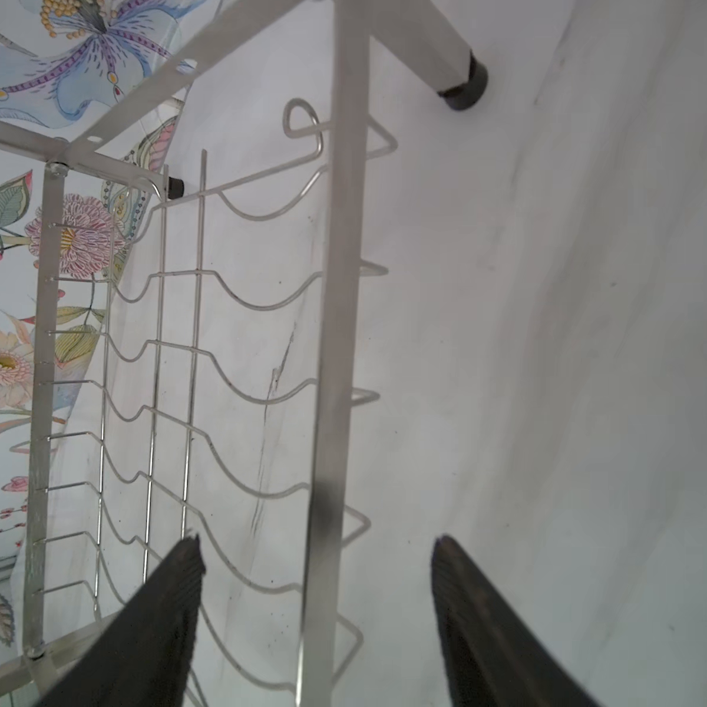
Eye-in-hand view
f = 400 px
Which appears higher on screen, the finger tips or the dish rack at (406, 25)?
The dish rack at (406, 25).

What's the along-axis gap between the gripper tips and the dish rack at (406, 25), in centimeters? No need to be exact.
8 centimeters.

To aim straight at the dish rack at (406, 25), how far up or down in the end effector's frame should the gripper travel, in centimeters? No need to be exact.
Up 11 centimeters.

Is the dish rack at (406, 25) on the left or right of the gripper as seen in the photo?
Right.

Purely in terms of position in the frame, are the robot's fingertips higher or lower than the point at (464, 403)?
Lower.

